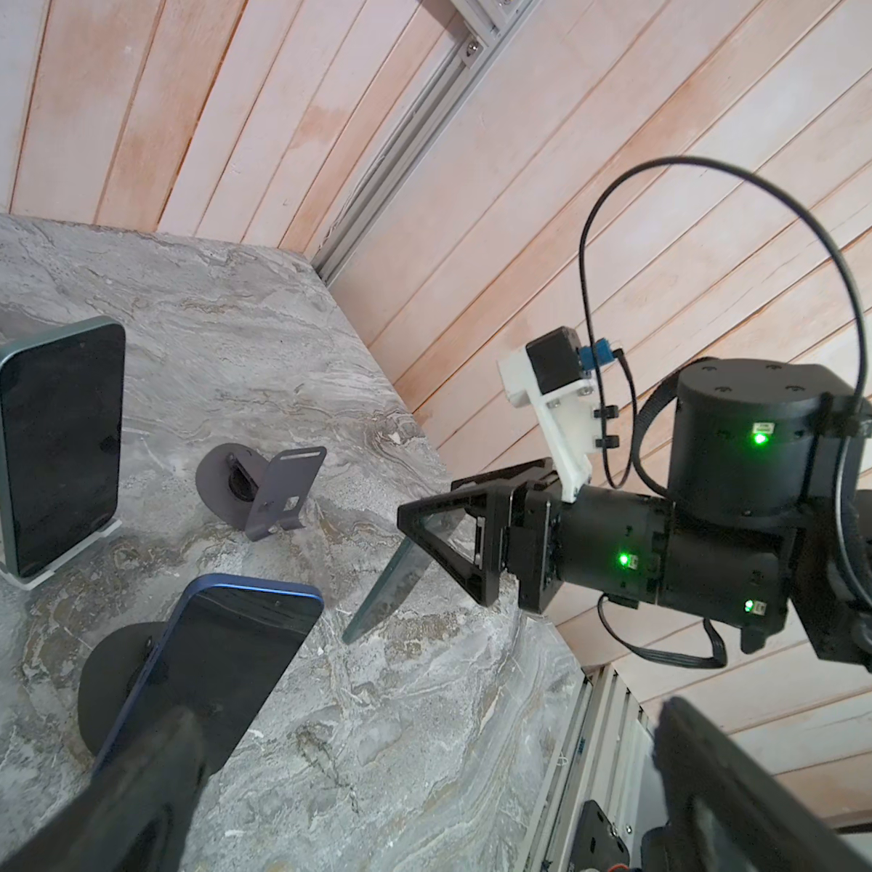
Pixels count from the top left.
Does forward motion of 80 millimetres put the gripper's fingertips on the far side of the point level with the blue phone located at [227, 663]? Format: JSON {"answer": false}
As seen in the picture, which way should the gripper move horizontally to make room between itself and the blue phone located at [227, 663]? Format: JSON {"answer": "right"}
